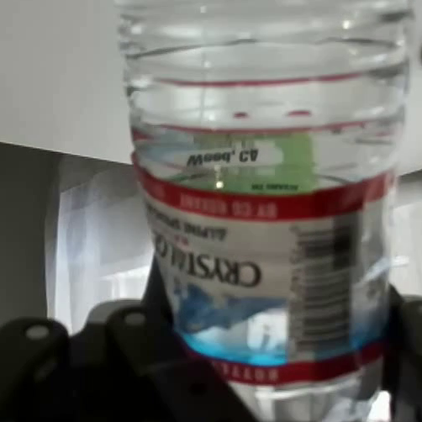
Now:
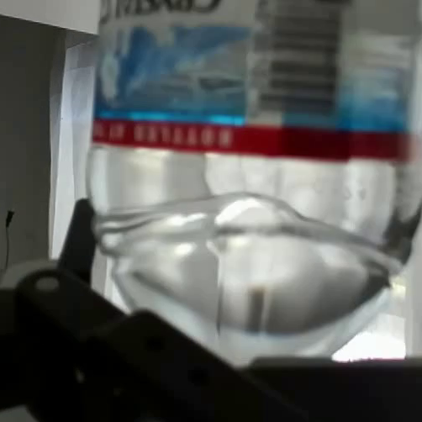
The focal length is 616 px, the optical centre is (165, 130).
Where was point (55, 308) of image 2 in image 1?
on the gripper
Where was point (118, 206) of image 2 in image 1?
moved
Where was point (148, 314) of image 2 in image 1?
on the gripper
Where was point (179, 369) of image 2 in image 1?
on the gripper
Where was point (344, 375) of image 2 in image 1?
on the gripper
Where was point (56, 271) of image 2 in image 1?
on the gripper
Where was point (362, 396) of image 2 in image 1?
on the gripper
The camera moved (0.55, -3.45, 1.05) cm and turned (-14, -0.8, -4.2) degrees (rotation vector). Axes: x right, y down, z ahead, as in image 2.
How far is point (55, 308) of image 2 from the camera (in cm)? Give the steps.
In image 1: it moves with the camera, so can't triangulate
Depth ~ 10.4 cm
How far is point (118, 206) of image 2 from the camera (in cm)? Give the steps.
In image 1: it moved, so can't triangulate
Depth ~ 13.5 cm
